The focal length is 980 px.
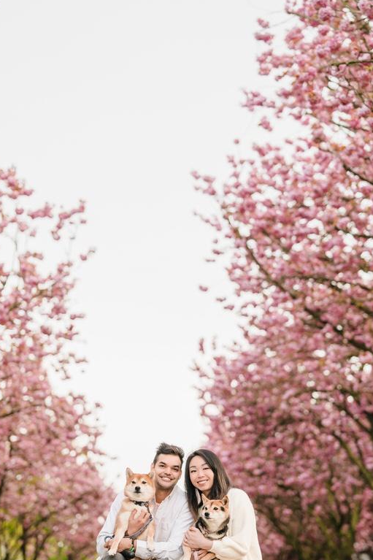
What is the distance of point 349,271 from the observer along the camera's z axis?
1741 cm

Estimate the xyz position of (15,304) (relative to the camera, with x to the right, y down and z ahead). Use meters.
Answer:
(-3.63, 0.53, 20.79)

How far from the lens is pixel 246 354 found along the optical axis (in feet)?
86.6

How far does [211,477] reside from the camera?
9.04 m

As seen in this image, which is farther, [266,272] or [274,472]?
[274,472]

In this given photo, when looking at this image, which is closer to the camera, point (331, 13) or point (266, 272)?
point (331, 13)

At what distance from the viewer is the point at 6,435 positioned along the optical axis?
93.9 feet

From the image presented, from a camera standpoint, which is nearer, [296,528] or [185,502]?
[185,502]

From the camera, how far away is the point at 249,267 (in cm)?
2035

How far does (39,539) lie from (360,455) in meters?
24.4

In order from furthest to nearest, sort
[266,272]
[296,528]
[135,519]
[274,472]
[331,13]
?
[296,528], [274,472], [266,272], [331,13], [135,519]

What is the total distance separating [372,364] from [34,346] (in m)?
8.50

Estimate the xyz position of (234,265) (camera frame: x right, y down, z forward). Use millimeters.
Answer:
(1002, -303, 20376)

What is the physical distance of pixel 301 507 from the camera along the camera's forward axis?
3396cm

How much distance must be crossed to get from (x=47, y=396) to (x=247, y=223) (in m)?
10.8

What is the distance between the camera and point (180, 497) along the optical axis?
9275 mm

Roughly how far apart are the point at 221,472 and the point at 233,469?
78.8ft

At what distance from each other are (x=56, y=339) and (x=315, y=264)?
8649 millimetres

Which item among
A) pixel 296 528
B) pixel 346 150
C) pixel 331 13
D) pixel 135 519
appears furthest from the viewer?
pixel 296 528

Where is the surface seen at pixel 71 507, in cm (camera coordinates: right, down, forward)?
(-488, 964, 4128)

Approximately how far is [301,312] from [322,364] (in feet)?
4.51

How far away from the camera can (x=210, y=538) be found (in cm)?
863

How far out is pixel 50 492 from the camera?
3683 cm
